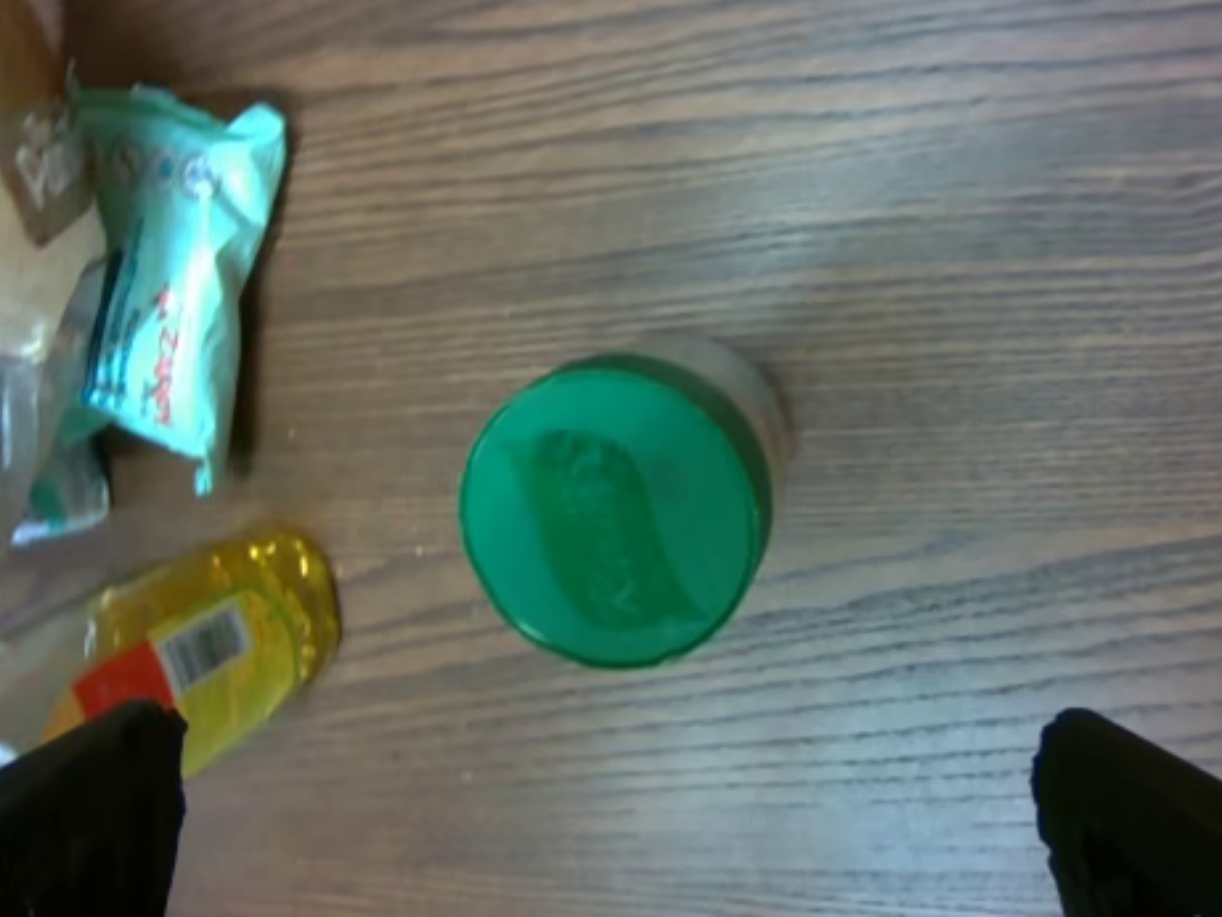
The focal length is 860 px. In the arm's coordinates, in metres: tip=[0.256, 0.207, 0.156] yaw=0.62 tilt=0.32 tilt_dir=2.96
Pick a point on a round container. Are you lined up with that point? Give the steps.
Round container: at (621, 483)
Where the gripper would land: (722, 530)
Offset right in the picture ~ -0.021 m
Offset up in the picture ~ 0.009 m
Picture right, in the arm's axes = (cos(yaw), sin(yaw)) = (cos(0.62), sin(0.62)) = (0.814, 0.581)
Picture up, in the arm's axes = (-sin(yaw), cos(yaw)) = (-0.581, 0.814)
Move = offset right * picture right + offset up * picture up = -0.021 * (0.814, 0.581) + 0.009 * (-0.581, 0.814) = (-0.022, -0.005) m
Goal = tip + move = (0.256, 0.207) + (-0.022, -0.005) = (0.234, 0.202) m
Length of the move = sqrt((-0.022)**2 + (-0.005)**2) = 0.023 m
Lined up (within 0.02 m)? 0.023 >= 0.02, so no
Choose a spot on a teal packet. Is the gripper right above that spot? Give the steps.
Teal packet: at (186, 165)
Where the gripper would land: (722, 530)
Offset right in the picture ~ -0.169 m
Offset up in the picture ~ 0.081 m
Picture right, in the arm's axes = (cos(yaw), sin(yaw)) = (cos(0.62), sin(0.62)) = (0.814, 0.581)
Picture up, in the arm's axes = (-sin(yaw), cos(yaw)) = (-0.581, 0.814)
Move = offset right * picture right + offset up * picture up = -0.169 * (0.814, 0.581) + 0.081 * (-0.581, 0.814) = (-0.185, -0.032) m
Goal = tip + move = (0.256, 0.207) + (-0.185, -0.032) = (0.071, 0.175) m
Length of the move = sqrt((-0.185)**2 + (-0.032)**2) = 0.188 m
Lined up (within 0.02 m)? 0.188 >= 0.02, so no
